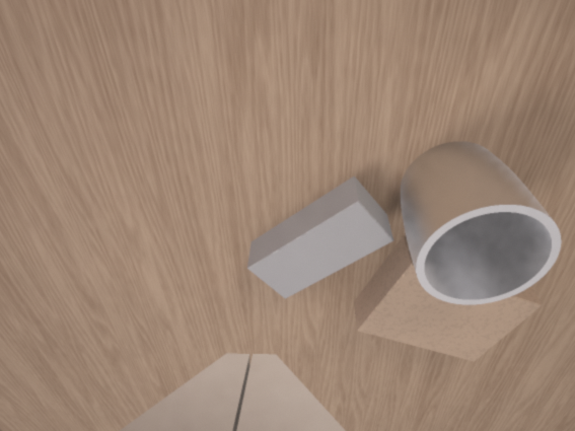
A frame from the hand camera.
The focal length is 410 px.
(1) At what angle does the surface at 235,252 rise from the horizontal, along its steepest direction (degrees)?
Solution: 0°
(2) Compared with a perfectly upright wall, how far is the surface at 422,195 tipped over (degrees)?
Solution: 3°
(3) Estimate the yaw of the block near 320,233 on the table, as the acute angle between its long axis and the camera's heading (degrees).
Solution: 48°
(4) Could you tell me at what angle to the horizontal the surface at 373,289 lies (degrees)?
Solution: 90°
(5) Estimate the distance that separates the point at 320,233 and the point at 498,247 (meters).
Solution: 0.106 meters
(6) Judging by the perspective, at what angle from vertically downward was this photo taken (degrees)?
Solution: 38°
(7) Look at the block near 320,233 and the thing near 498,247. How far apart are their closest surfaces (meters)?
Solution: 0.010 meters
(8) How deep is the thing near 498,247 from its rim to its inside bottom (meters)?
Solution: 0.063 meters
